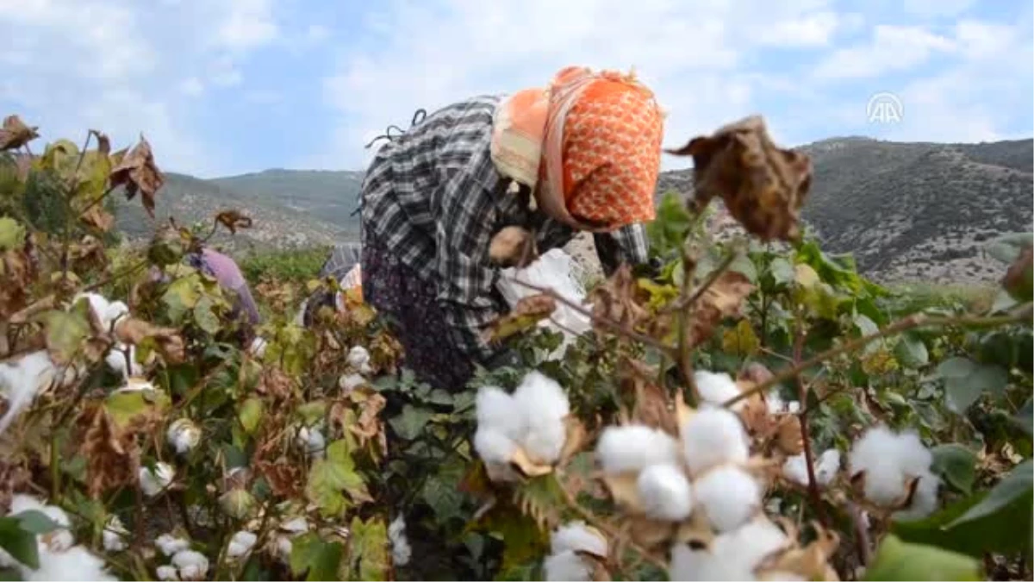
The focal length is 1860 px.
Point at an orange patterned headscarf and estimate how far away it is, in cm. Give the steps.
Location: (584, 147)
Endpoints: (500, 106), (655, 182)
Size in the image = √((655 − 500)² + (182 − 106)²) = 173 px
Physical size ≈ 31.7 cm
Distance = focal length × physical size ÷ size in the image = 1860 × 31.7 ÷ 173 = 340.8 cm
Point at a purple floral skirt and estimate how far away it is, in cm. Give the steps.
Location: (414, 317)
Endpoints: (366, 232), (459, 390)
Size in the image = √((459 − 366)² + (390 − 232)²) = 183 px
Physical size ≈ 37.9 cm
Distance = focal length × physical size ÷ size in the image = 1860 × 37.9 ÷ 183 = 385.2 cm
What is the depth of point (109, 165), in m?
2.64
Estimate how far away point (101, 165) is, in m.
2.63
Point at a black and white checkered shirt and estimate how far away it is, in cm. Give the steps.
Location: (461, 215)
Endpoints: (383, 147), (608, 272)
Size in the image = √((608 − 383)² + (272 − 147)²) = 257 px
Physical size ≈ 50.9 cm
Distance = focal length × physical size ÷ size in the image = 1860 × 50.9 ÷ 257 = 368.4 cm
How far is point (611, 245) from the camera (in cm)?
372.4
